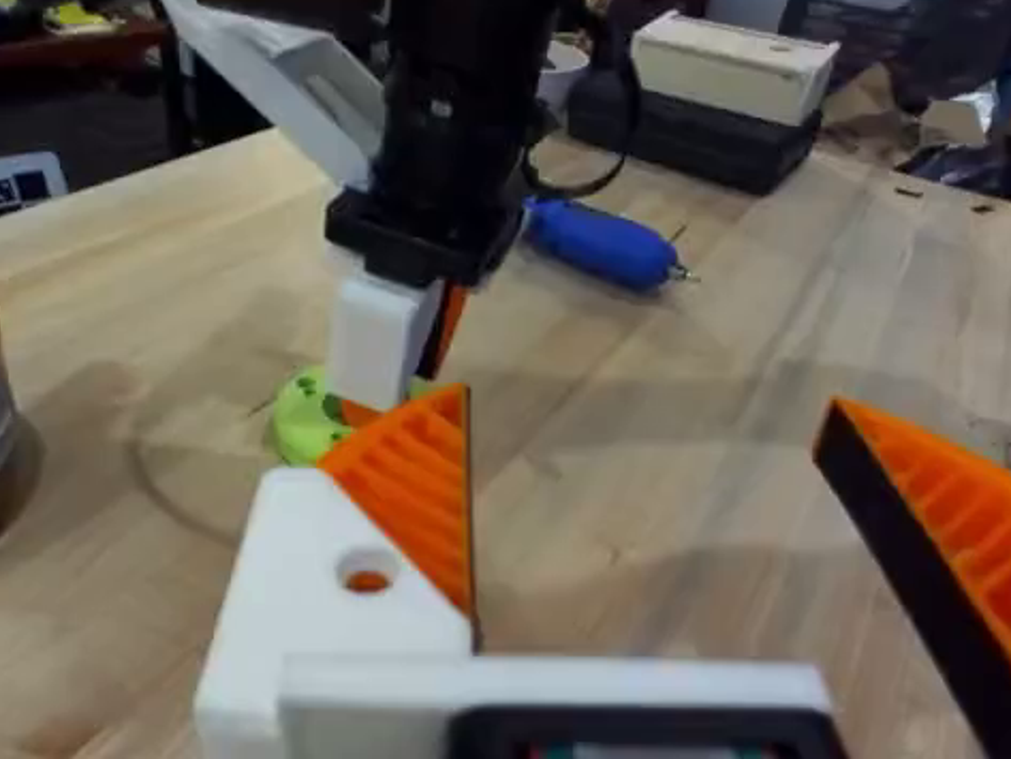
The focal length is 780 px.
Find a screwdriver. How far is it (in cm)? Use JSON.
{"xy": [599, 244], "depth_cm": 57.9}
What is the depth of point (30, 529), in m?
0.36
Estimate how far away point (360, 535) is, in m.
0.14
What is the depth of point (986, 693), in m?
0.16
